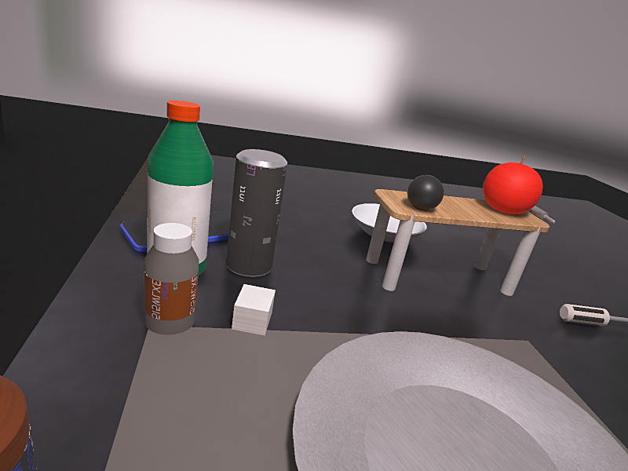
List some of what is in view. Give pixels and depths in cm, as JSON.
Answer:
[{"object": "bottle", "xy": [170, 280], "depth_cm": 34.2}, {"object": "screwdriver", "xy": [587, 315], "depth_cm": 49.4}, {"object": "can", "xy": [255, 212], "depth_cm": 43.6}]

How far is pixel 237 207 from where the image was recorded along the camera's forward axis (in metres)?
0.441

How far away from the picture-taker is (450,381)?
1.189 ft

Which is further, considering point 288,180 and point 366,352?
point 288,180

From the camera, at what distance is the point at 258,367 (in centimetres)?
34.7

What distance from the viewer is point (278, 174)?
42.8 centimetres

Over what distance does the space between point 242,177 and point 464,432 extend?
29.6cm

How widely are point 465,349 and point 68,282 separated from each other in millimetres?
382

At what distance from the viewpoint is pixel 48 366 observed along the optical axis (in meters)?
0.313

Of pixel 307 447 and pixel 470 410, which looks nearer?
pixel 307 447

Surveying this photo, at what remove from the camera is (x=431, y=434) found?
31.0 centimetres

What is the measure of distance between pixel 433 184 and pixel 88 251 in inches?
15.10

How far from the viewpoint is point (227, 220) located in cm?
58.0

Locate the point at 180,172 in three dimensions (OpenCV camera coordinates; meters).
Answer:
(-0.125, -0.059, 0.395)

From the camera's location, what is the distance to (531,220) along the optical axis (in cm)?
51.8

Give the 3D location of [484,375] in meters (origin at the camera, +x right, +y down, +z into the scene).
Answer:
(0.149, 0.122, 0.369)

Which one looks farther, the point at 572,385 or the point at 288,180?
the point at 288,180

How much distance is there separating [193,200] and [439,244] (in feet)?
1.302
